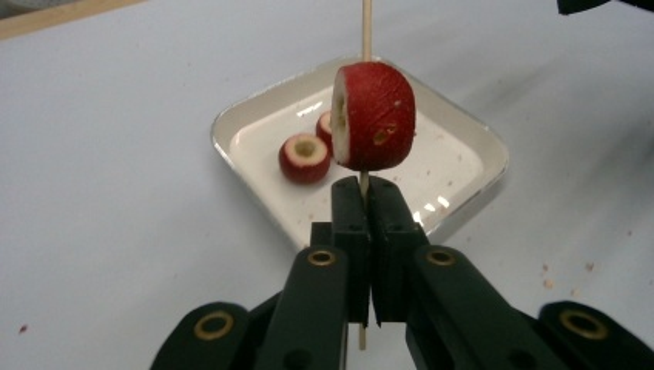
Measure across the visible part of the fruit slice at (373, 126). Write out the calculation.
Real size ≈ 2.5 cm
Endpoints: (373, 62), (373, 170)
Size in the image = 170 - 62 = 108 px
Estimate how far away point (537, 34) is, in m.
0.330
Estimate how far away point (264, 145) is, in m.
0.227
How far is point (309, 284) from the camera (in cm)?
6.0
